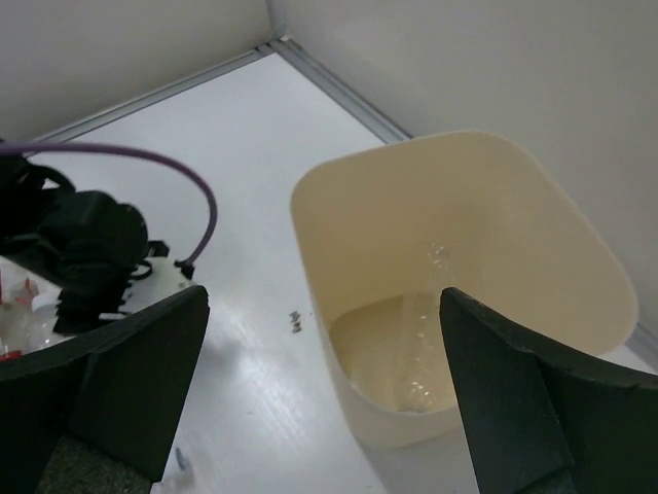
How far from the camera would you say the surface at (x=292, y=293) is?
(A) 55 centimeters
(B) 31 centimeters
(A)
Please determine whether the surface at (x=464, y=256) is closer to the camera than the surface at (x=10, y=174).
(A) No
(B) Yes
(A)
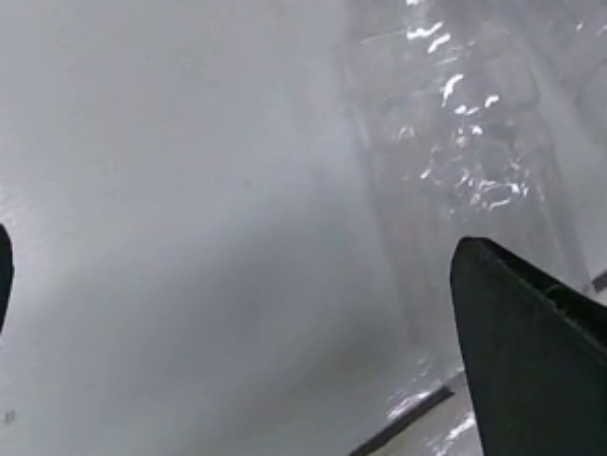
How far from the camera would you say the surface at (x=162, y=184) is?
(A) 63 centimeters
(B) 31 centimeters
(B)
